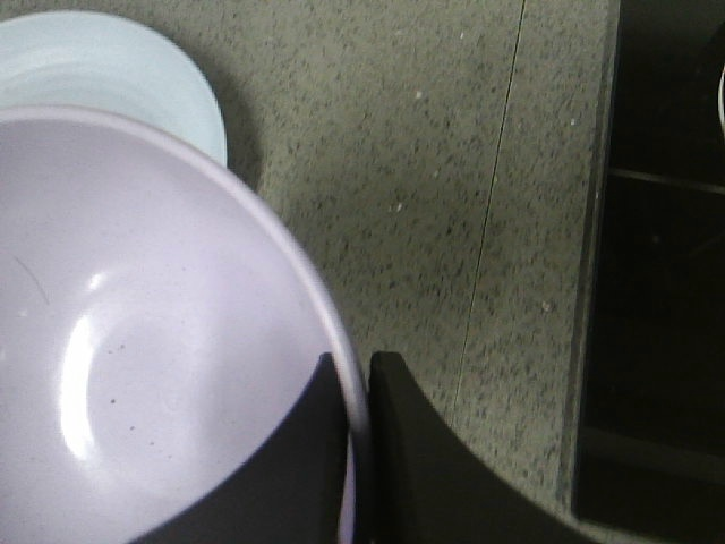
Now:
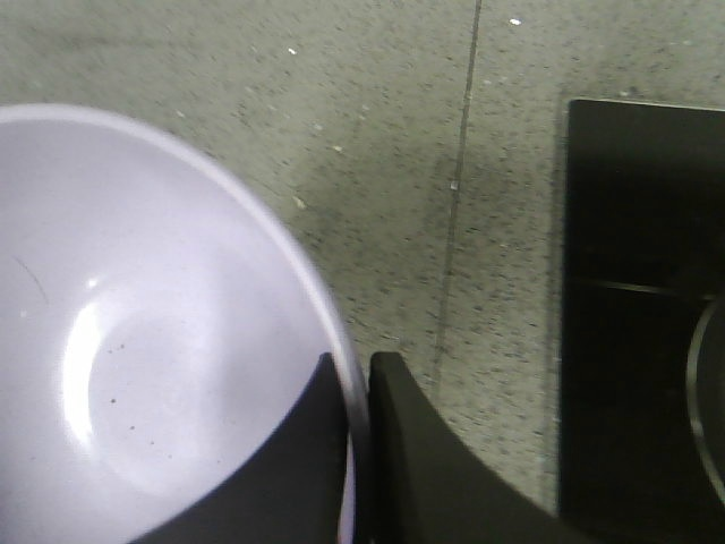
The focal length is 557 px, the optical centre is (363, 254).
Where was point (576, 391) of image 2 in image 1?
[628, 98]
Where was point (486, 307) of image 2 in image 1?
[554, 41]
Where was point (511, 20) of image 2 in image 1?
out of view
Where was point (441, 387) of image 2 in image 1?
[514, 95]
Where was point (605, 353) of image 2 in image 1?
[654, 72]
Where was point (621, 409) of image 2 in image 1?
[665, 110]
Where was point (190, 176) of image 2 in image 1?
moved
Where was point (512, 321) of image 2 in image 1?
[576, 51]
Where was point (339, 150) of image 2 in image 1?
out of view
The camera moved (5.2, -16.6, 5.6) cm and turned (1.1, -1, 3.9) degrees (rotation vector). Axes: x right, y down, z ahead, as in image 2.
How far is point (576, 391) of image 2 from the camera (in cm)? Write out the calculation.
In image 1: (628, 98)
Lens distortion: small
Corrected for the turn = (628, 98) rotated by (-1.1, 1, -3.9) degrees = (628, 90)
Parallax in y = 90 - 391 = -301 px
Pixels from centre = 90 - 254 = -164 px
Depth = (focal length * move down - pixels from centre * move ahead) / parallax = (557 * (-16.6) - (-164) * 5.6) / (-301) = (-9246.2 - (-918.4)) / (-301) = -8327.8 / (-301) = 27.7 cm
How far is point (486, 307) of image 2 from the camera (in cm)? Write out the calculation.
In image 1: (554, 41)
Lens distortion: small
Corrected for the turn = (554, 41) rotated by (-1.1, 1, -3.9) degrees = (549, 39)
Parallax in y = 39 - 307 = -268 px
Pixels from centre = 39 - 254 = -215 px
Depth = (focal length * move down - pixels from centre * move ahead) / parallax = (557 * (-16.6) - (-215) * 5.6) / (-268) = (-9246.2 - (-1204)) / (-268) = -8042.2 / (-268) = 30.0 cm
